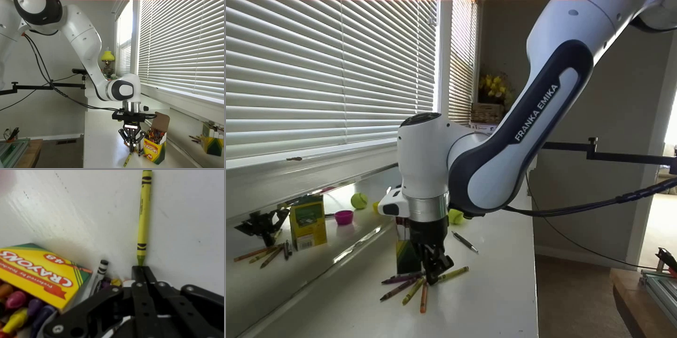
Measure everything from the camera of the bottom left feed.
the glossy white counter near (193, 221) depth - 16.1 centimetres
the yellow crayon near (144, 216) depth - 15.9 centimetres
the point at (211, 215) depth - 15.8 centimetres
the point at (104, 289) depth - 11.9 centimetres
the point at (51, 192) depth - 16.8 centimetres
the point at (23, 191) depth - 17.0 centimetres
which nearer the point at (178, 298) vs the point at (134, 269) - The point at (178, 298)
